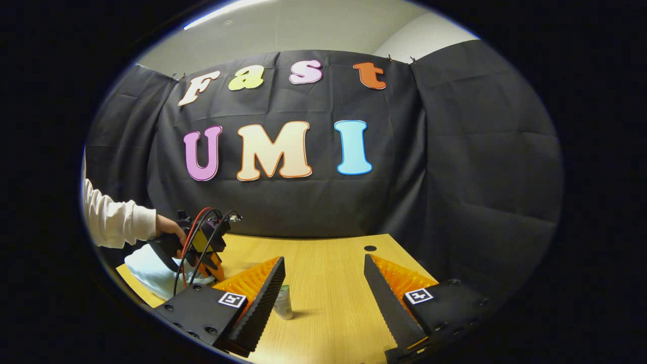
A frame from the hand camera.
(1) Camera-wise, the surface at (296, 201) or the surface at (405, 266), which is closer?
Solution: the surface at (405, 266)
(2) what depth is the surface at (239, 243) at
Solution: 665 millimetres
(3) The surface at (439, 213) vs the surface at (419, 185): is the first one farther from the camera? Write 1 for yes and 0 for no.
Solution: 0
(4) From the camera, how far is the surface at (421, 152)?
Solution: 747 millimetres
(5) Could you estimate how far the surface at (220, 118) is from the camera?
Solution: 669 millimetres
